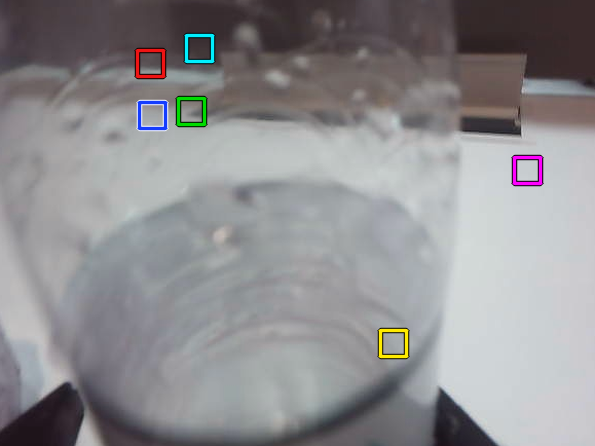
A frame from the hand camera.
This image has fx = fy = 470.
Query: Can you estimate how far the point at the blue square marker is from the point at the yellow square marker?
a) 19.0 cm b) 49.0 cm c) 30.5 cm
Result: c
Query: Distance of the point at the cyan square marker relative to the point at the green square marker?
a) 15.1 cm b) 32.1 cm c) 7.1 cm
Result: c
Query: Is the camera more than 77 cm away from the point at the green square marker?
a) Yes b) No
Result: b
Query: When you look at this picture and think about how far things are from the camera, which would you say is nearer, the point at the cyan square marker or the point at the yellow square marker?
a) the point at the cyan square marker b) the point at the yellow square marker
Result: b
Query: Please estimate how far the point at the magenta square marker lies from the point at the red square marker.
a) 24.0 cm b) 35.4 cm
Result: b
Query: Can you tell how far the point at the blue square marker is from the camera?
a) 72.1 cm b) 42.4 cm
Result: b
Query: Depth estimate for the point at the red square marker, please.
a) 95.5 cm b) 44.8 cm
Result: b
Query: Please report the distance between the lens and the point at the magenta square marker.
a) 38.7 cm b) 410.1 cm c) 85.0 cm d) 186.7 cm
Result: a
